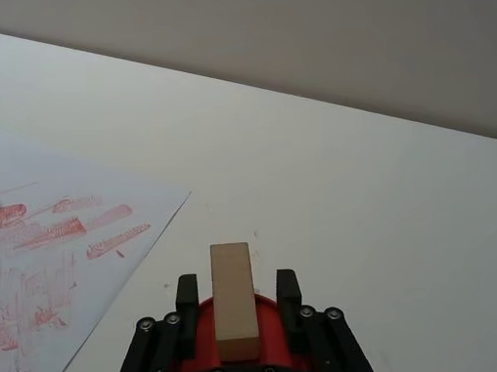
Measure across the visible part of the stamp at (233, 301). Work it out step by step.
True size ≈ 1.6 cm
Edge pixels: (213, 304), (254, 300)
Apparent size = sqrt((254 - 213)^2 + (304 - 300)^2) = 41 px
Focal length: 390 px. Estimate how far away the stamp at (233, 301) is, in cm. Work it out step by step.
Distance from the camera = focal length * true size / apparent size = 390 * 1.6 / 41 = 15.2 cm
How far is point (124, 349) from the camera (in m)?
0.197
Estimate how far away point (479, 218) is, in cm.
25.5
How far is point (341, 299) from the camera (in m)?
0.219
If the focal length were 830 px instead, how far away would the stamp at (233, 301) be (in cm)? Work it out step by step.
Distance from the camera = focal length * true size / apparent size = 830 * 1.6 / 41 = 32.4 cm
